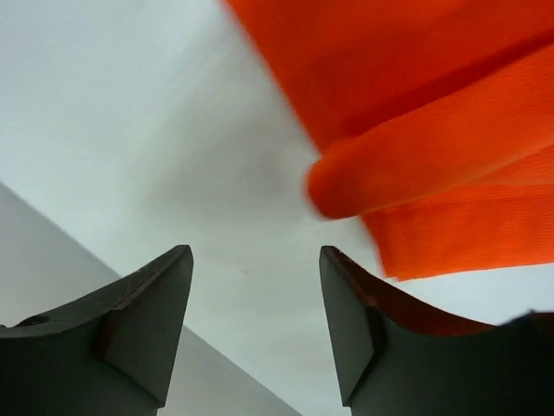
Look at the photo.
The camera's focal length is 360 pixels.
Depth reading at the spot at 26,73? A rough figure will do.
Approx. 16 cm.
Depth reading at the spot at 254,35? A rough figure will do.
Approx. 12 cm.
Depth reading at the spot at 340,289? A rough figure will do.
Approx. 11 cm.
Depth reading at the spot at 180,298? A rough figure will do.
Approx. 14 cm.
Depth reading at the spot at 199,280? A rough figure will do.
Approx. 23 cm.
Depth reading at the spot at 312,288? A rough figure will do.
Approx. 21 cm.
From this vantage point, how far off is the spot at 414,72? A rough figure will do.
Approx. 12 cm.
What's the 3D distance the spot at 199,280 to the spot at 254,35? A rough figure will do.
Approx. 16 cm.
